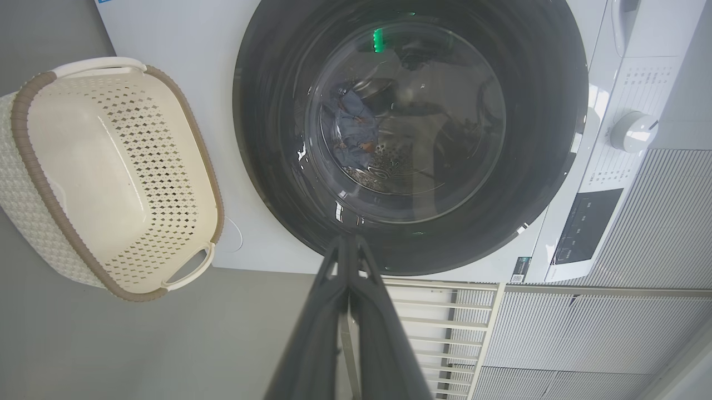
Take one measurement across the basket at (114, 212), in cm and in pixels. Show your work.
True span: about 27.7 cm
Opposite edges: (64, 65), (145, 300)
Span in pixels = sqrt((145 - 64)^2 + (300 - 65)^2) = 249 px
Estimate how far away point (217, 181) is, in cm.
47.7
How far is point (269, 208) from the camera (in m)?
0.428
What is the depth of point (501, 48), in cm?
31.9
